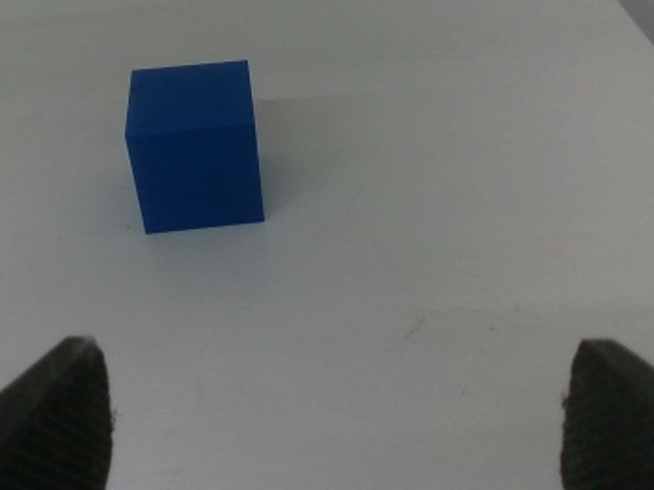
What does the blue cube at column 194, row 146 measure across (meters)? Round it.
Approximately 0.05 meters.
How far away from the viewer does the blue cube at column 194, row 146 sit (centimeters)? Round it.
Depth: 33 centimeters.
